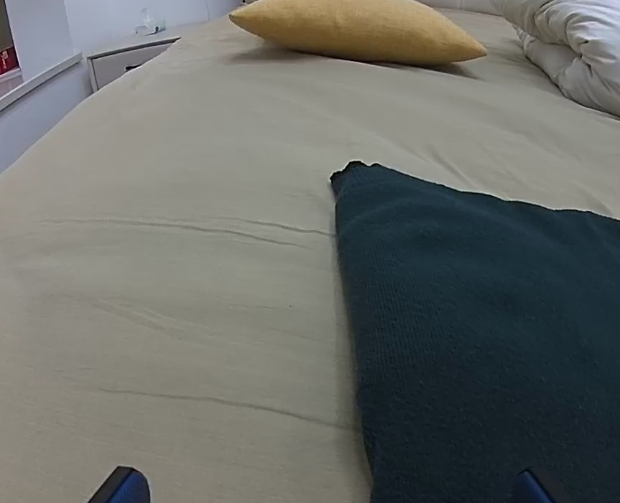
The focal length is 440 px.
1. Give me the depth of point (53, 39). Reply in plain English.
The distance from the camera to point (53, 39) is 1680 millimetres.
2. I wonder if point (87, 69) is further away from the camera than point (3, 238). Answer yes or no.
Yes
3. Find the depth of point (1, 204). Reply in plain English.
From the lens, point (1, 204) is about 387 millimetres away.
